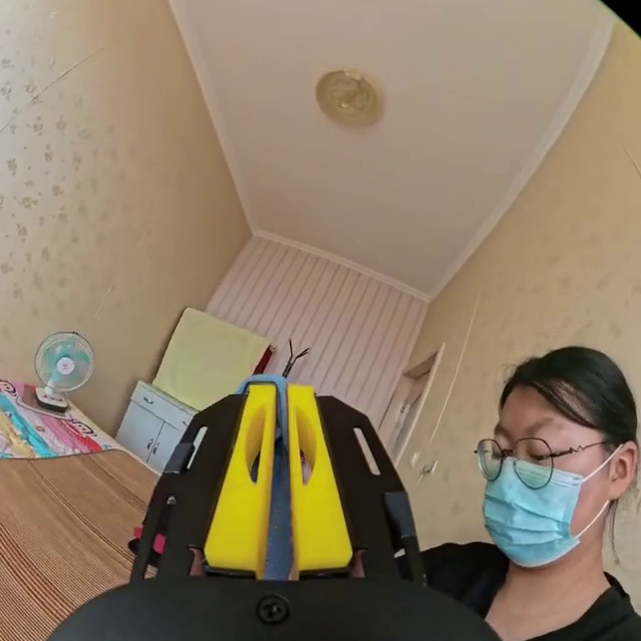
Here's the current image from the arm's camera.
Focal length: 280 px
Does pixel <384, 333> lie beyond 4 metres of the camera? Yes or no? no
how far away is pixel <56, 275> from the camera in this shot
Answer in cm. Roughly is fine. 144
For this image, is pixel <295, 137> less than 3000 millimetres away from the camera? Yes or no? yes
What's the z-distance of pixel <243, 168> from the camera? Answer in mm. 2873
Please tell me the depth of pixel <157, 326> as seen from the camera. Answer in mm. 2658
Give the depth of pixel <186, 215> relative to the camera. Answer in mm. 2585
